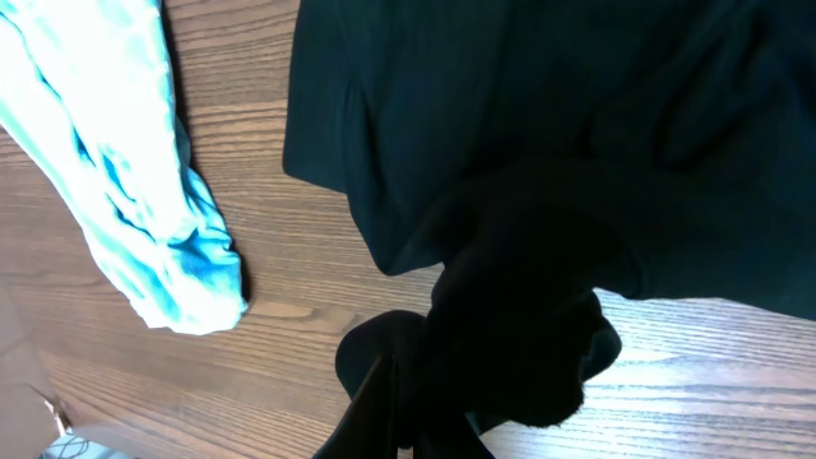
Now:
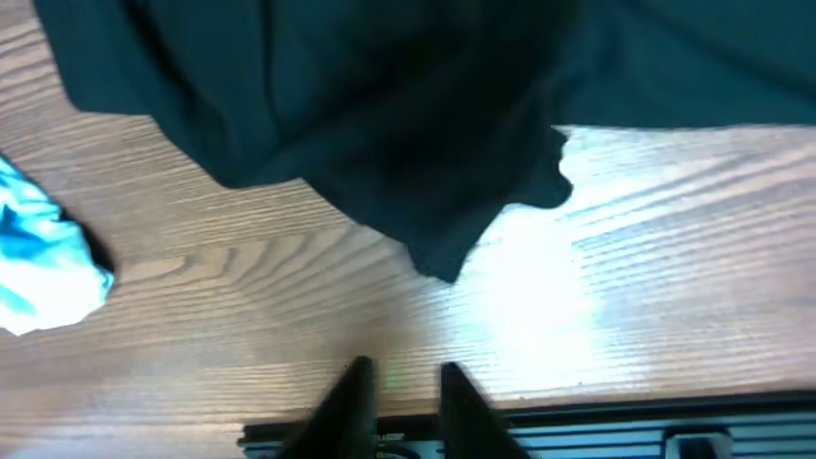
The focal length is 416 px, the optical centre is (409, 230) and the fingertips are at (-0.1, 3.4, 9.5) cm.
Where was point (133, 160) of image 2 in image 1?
[307, 219]
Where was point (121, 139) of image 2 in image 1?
[304, 201]
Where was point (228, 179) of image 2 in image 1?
[384, 265]
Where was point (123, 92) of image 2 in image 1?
[336, 173]
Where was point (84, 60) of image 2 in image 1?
[315, 142]
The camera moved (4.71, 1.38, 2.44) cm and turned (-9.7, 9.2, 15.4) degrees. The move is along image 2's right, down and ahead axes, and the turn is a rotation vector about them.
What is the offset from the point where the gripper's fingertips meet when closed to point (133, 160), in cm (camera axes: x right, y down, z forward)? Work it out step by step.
Same point in image 1: (307, 219)
Lens distortion: small
Corrected for the turn = (307, 219) rotated by (9.7, -9.2, -15.4) degrees = (222, 185)
Parallax in x = 222 - 133 = 89 px
Pixels from centre = 222 - 409 = -187 px
Depth = (focal length * move right - pixels from centre * move ahead) / parallax = (416 * 4.71 - (-187) * 2.44) / 89 = (1959.36 - (-456.28)) / 89 = 2415.64 / 89 = 27.1 cm
Right of the camera ≈ -18.2 cm
Down from the camera ≈ -4.7 cm
Offset = (right, down, depth) - fingertips = (-18.2, -4.7, 27.1) - (-0.1, 3.4, 9.5) = (-18.1, -8.1, 17.6) cm
Between the fingers? no
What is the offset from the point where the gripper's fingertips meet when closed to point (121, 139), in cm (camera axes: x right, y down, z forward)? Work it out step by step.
Same point in image 1: (304, 201)
Lens distortion: small
Corrected for the turn = (304, 201) rotated by (9.7, -9.2, -15.4) degrees = (213, 167)
Parallax in x = 213 - 121 = 92 px
Pixels from centre = 213 - 409 = -196 px
Depth = (focal length * move right - pixels from centre * move ahead) / parallax = (416 * 4.71 - (-196) * 2.44) / 92 = (1959.36 - (-478.24)) / 92 = 2437.6 / 92 = 26.5 cm
Right of the camera ≈ -18.6 cm
Down from the camera ≈ -5.9 cm
Offset = (right, down, depth) - fingertips = (-18.6, -5.9, 26.5) - (-0.1, 3.4, 9.5) = (-18.5, -9.3, 17.0) cm
Between the fingers? no
